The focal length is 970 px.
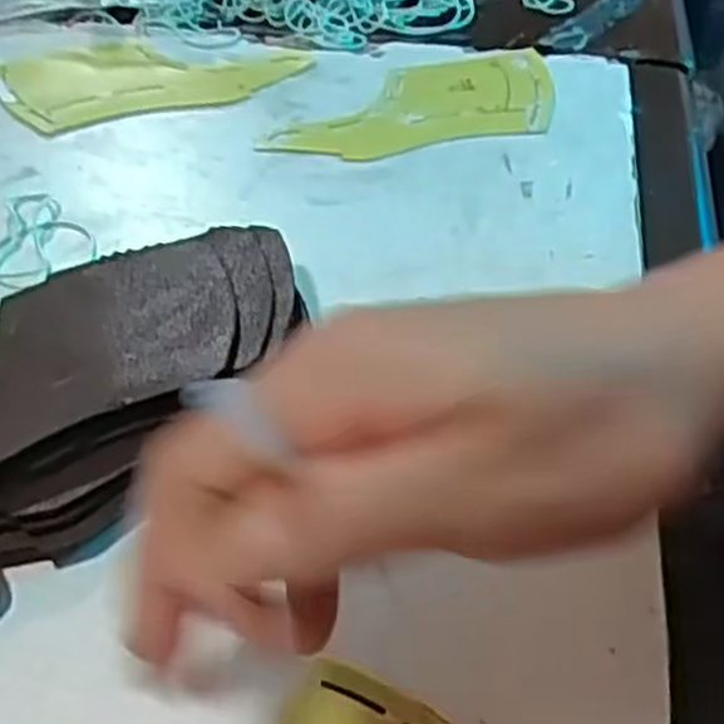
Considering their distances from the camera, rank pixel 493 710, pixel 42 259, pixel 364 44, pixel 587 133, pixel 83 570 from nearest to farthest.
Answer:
pixel 493 710, pixel 83 570, pixel 42 259, pixel 587 133, pixel 364 44

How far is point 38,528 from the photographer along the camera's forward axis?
0.29 meters

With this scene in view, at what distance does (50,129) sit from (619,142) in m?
0.27

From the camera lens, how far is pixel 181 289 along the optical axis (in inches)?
13.35

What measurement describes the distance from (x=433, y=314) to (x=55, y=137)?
12.08 inches

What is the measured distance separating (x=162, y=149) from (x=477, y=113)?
0.492ft

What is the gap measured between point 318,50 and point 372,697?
35.2 centimetres

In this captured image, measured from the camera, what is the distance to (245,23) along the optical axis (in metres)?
0.53

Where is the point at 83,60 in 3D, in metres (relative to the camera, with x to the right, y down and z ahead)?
(-0.147, -0.159, 0.504)

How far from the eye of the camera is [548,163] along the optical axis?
1.414 ft

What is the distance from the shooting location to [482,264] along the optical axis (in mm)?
386

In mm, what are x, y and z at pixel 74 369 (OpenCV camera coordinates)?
(-94, 2, 314)

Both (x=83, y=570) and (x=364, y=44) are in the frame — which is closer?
(x=83, y=570)

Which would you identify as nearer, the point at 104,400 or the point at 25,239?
the point at 104,400

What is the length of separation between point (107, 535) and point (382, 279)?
0.15 metres

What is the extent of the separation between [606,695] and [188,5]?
1.380 feet

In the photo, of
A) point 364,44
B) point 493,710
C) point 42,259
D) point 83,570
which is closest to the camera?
point 493,710

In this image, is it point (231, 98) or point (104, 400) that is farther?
point (231, 98)

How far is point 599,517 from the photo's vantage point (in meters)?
0.19

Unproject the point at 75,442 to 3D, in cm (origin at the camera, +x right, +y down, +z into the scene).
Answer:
(-9.0, 2.5, 30.1)

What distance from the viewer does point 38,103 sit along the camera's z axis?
470 millimetres

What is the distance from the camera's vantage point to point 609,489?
0.604 ft

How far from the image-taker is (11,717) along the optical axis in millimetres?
263
